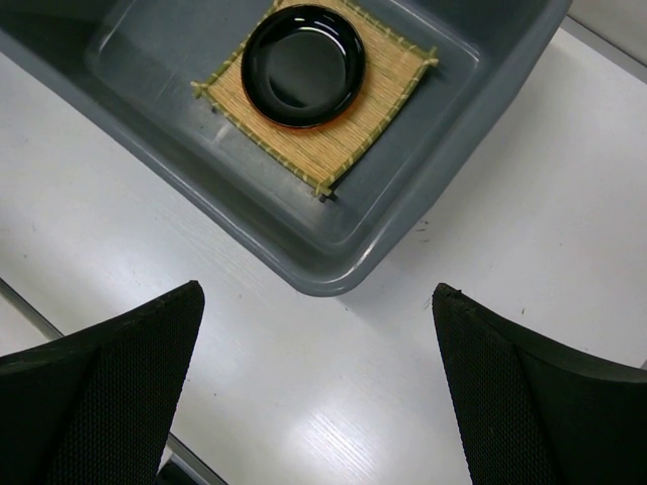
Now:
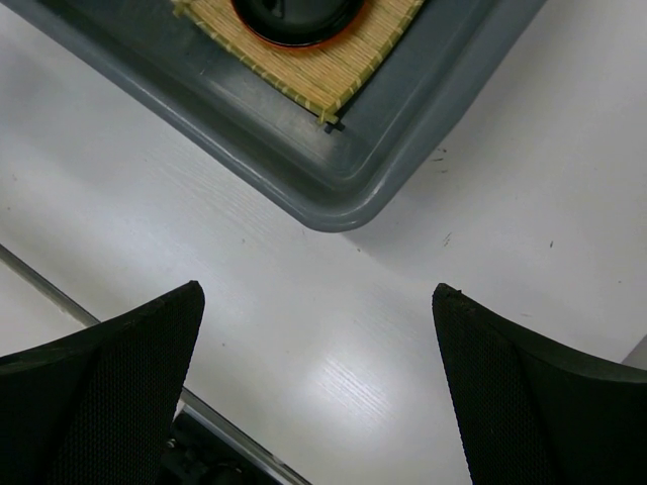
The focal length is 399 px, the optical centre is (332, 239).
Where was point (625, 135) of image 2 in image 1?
[585, 215]
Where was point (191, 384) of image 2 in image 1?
[180, 431]
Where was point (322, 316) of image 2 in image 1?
[310, 371]
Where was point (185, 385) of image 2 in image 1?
[174, 434]
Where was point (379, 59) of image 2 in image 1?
[369, 141]
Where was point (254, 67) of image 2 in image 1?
[259, 142]
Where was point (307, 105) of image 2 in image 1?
[305, 178]
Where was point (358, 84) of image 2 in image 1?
[350, 162]
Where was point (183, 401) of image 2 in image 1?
[171, 449]
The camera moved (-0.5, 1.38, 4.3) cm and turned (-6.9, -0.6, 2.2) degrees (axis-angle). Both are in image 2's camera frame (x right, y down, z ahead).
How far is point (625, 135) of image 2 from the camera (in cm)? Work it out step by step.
Match in image 1: (585, 215)
Lens distortion: small
Without the rotation = (585, 215) rotated by (6.9, 0.6, -2.2) degrees = (593, 156)
Shift in x = 593 - 625 = -32 px
Pixels from centre = 593 - 332 = 261 px
Depth = (focal length * move right - pixels from centre * move ahead) / shift = (399 * (-0.5) - 261 * 4.3) / (-32) = (-199.5 - 1122.3) / (-32) = -1321.8 / (-32) = 41.3 cm
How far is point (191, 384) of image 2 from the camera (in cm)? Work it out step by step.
Match in image 1: (180, 431)
Lens distortion: small
Without the rotation = (180, 431) rotated by (6.9, 0.6, -2.2) degrees = (198, 379)
Shift in x = 198 - 191 = 7 px, too small to triangulate
Depth: about 49.0 cm
